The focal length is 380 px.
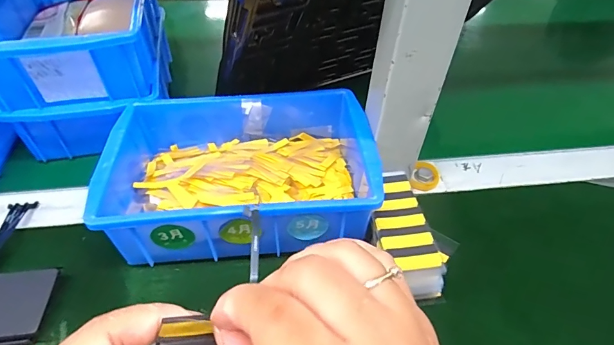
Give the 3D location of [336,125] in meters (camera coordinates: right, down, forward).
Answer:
(0.027, -0.044, 0.361)

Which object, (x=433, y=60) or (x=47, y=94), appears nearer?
(x=433, y=60)

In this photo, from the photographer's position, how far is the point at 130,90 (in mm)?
330

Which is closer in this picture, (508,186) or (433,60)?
(433,60)

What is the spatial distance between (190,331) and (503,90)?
785 mm

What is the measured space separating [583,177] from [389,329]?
0.341 meters

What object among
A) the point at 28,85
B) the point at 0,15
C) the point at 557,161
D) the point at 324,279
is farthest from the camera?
the point at 557,161

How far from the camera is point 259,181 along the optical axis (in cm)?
31.6

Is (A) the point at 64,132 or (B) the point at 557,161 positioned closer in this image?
(A) the point at 64,132

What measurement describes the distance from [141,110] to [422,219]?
24.8 centimetres

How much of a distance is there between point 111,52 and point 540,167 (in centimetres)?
40.0

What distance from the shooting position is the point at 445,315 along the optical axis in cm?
27.1

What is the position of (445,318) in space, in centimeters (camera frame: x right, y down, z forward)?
(9.7, 10.2, 26.9)

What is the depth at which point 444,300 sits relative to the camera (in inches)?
10.81

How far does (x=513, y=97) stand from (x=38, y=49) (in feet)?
2.607

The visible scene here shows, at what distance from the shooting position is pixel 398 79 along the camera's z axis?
0.256 metres

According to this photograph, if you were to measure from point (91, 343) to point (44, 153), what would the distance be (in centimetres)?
28.9

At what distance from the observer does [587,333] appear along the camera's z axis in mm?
262

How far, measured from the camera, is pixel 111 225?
9.51 inches

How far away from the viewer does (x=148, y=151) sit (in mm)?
342

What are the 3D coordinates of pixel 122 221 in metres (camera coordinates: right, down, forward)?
(-0.116, 0.031, 0.242)

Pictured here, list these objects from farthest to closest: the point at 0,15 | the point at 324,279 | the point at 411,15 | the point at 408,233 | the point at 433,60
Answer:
the point at 0,15, the point at 408,233, the point at 433,60, the point at 411,15, the point at 324,279

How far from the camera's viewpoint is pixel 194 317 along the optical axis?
0.521ft
